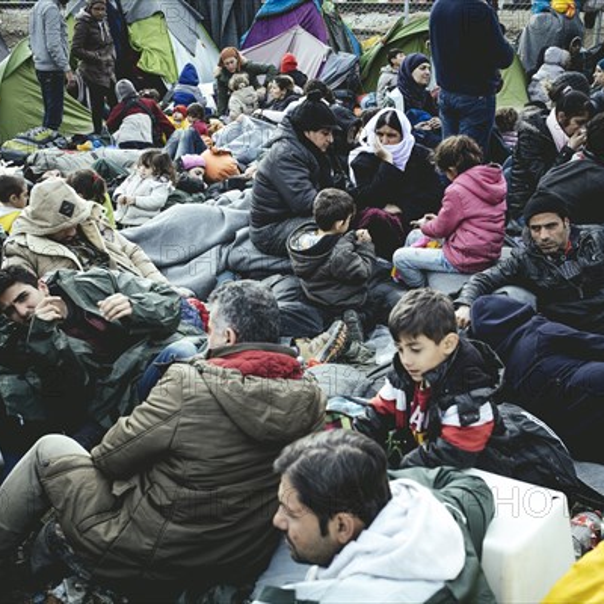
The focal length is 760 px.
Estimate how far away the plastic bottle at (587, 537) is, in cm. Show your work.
Edge pixels: (583, 511), (583, 555)
Real span ≈ 17.1 cm
Span in pixels = 555 - 511 = 44 px
Depth = focal length · real span / span in pixels = 760 · 17.1 / 44 = 295.4 cm
